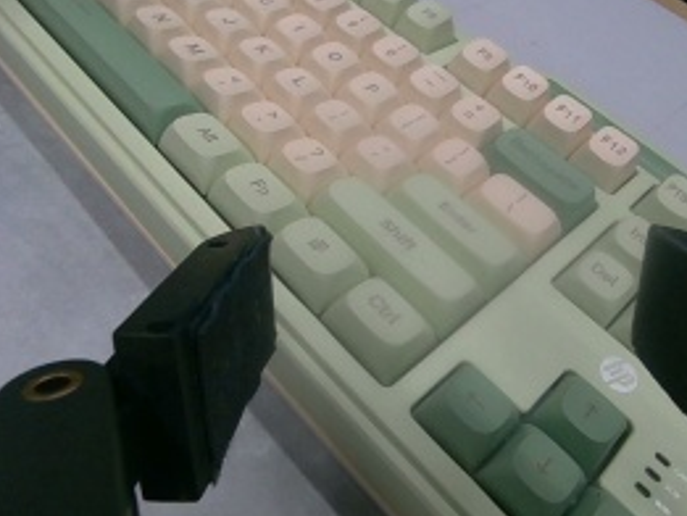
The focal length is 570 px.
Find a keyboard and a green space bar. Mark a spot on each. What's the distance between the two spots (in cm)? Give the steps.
Keyboard: at (269, 93), depth ≈ 17.9 cm
Green space bar: at (140, 85), depth ≈ 16.3 cm
Gap in the image plane ≈ 3.3 cm
Depth gap = 17.9 - 16.3 = 1.6 cm
Total distance = sqrt(gap in the image plane^2 + depth gap^2) = sqrt(3.3^2 + 1.6^2) = 3.7 cm
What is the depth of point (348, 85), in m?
0.185
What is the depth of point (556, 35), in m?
0.321
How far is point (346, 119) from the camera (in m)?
0.173
